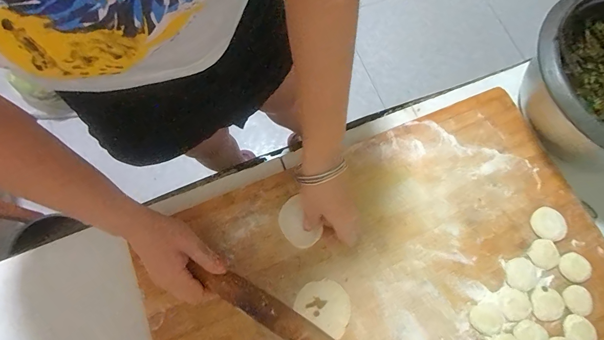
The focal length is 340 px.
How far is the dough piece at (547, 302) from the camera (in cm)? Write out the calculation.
Edge pixels: (531, 304), (564, 304)
Real size ≈ 3.9 cm
Apparent size = 564 - 531 = 33 px
Depth = focal length × real size / apparent size = 340 × 3.9 / 33 = 40.2 cm
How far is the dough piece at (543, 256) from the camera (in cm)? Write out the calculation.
Edge pixels: (526, 254), (559, 254)
Real size ≈ 4.1 cm
Apparent size = 559 - 526 = 33 px
Depth = focal length × real size / apparent size = 340 × 4.1 / 33 = 42.2 cm
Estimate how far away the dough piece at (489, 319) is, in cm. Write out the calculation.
Edge pixels: (468, 319), (505, 319)
Real size ≈ 4.2 cm
Apparent size = 505 - 468 = 37 px
Depth = focal length × real size / apparent size = 340 × 4.2 / 37 = 38.6 cm
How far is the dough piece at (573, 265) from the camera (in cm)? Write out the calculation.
Edge pixels: (558, 267), (592, 267)
Real size ≈ 4.0 cm
Apparent size = 592 - 558 = 34 px
Depth = focal length × real size / apparent size = 340 × 4.0 / 34 = 40.0 cm
